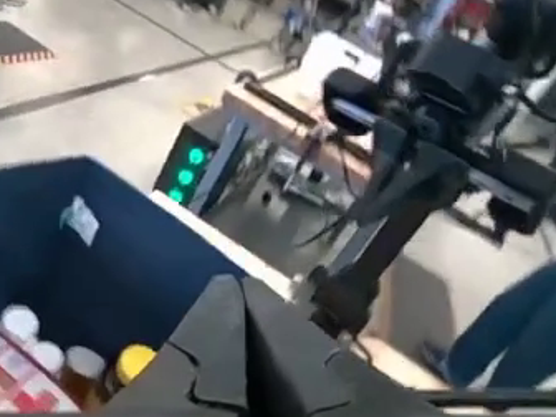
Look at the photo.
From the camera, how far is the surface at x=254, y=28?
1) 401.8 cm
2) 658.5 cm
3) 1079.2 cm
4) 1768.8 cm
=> 2)
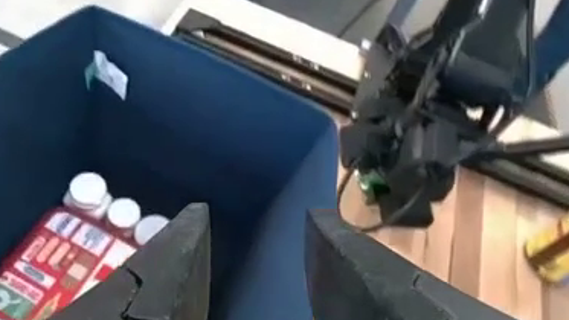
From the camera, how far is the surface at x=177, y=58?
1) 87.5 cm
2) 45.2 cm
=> 2)
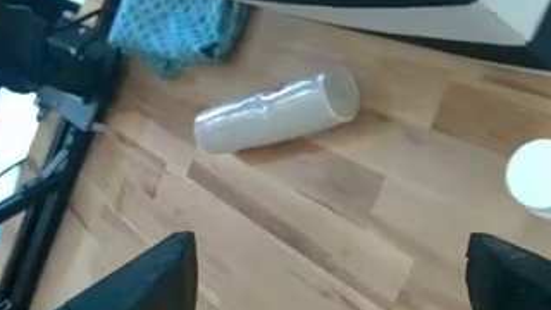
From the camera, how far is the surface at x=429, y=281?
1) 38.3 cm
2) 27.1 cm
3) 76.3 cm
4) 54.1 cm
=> 1)
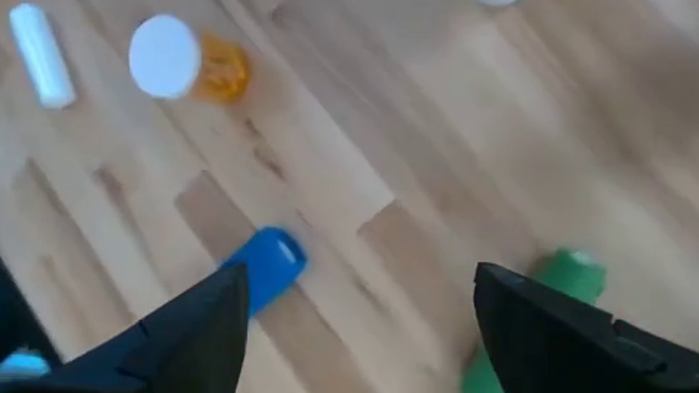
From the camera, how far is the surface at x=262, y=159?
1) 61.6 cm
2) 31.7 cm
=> 2)
